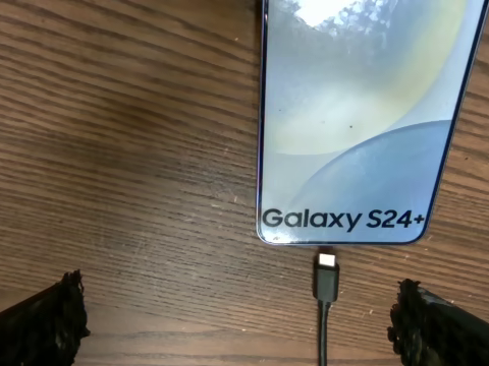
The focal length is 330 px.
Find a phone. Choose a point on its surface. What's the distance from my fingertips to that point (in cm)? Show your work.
Where the fingertips would meet: pixel (240, 300), depth: about 9.5 cm
Phone: pixel (367, 59), depth: about 11.7 cm
Forward = object depth - fingertip depth = 11.7 - 9.5 = 2.2 cm
Right of the fingertips: about 4.5 cm
Down from the fingertips: about -7.8 cm
Straight-line distance = sqrt(forward^2 + right^2 + down^2) = sqrt(2.2^2 + 4.5^2 + (-7.8)^2) = 9.3 cm
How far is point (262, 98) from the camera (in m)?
0.123
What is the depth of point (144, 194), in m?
0.147
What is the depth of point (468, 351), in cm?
6.8
